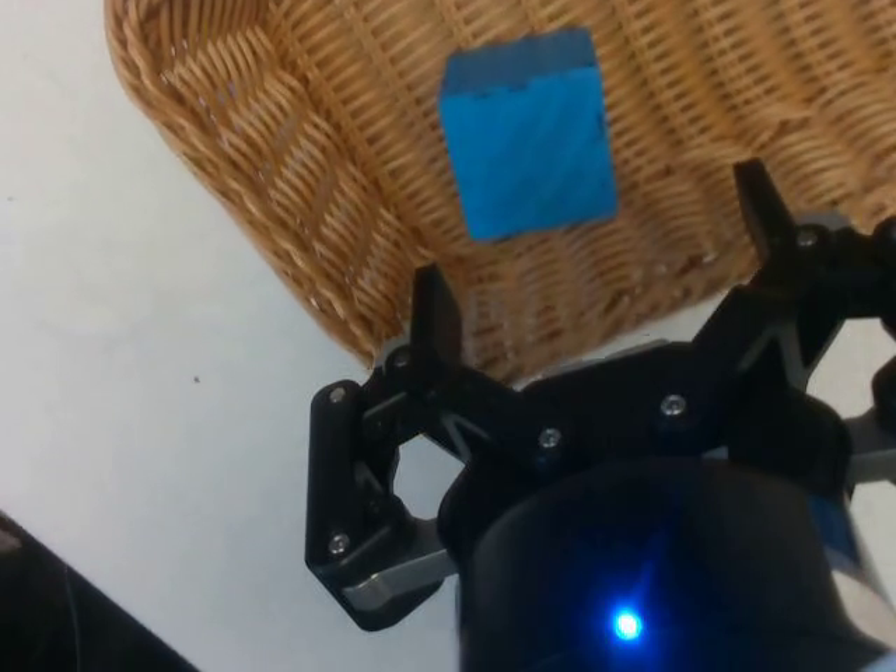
1. I'm curious how wide the blue block is. Report lengths in cm. Reply in plain English.
That'd be about 4.9 cm.
